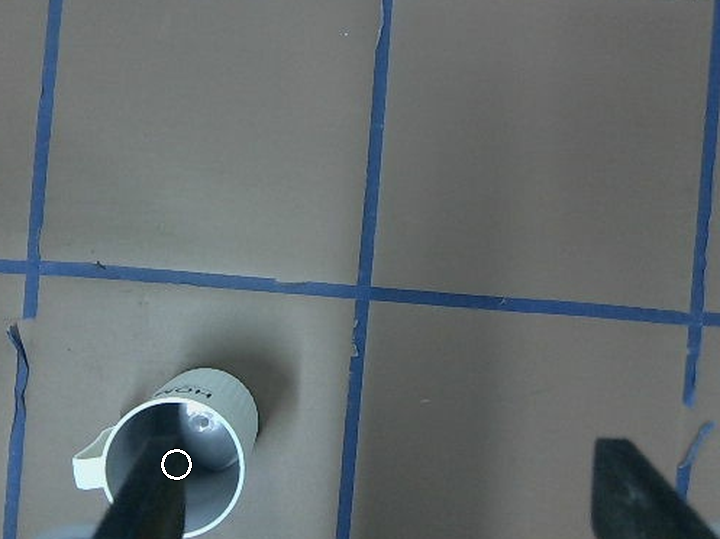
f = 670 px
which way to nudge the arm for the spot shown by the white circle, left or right left
